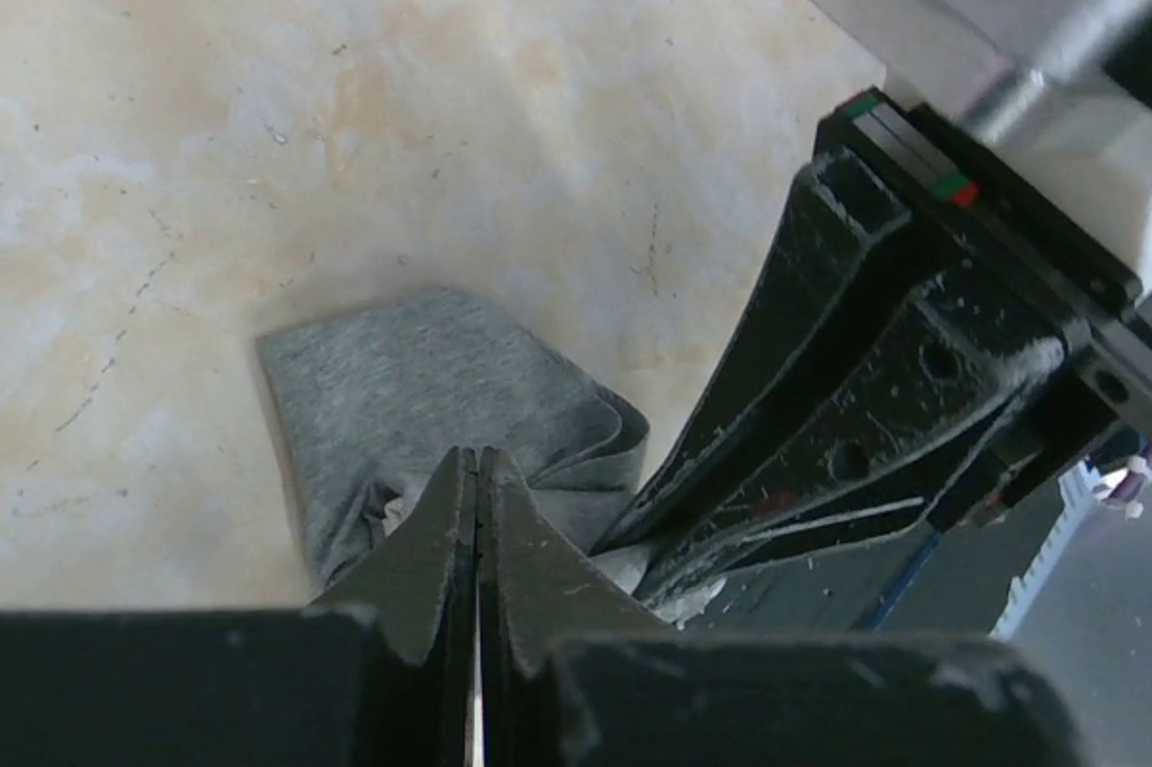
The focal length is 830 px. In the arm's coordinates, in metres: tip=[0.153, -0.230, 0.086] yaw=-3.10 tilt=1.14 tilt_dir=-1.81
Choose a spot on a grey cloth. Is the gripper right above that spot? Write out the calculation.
Grey cloth: at (412, 379)
Spot straight below the gripper: (331, 483)
Offset right in the image: about 0.021 m
Offset up in the image: about 0.028 m
Image right, in the arm's axes = (cos(yaw), sin(yaw)) = (cos(-3.10), sin(-3.10)) = (-0.999, -0.042)
Image up, in the arm's axes = (-sin(yaw), cos(yaw)) = (0.042, -0.999)
Move = offset right * image right + offset up * image up = 0.021 * (-0.999, -0.042) + 0.028 * (0.042, -0.999) = (-0.020, -0.029) m
Goal = tip + move = (0.153, -0.230) + (-0.020, -0.029) = (0.133, -0.259) m
Distance to move = sqrt((-0.020)^2 + (-0.029)^2) = 0.035 m
Lined up (within 0.02 m)? 0.035 >= 0.02, so no
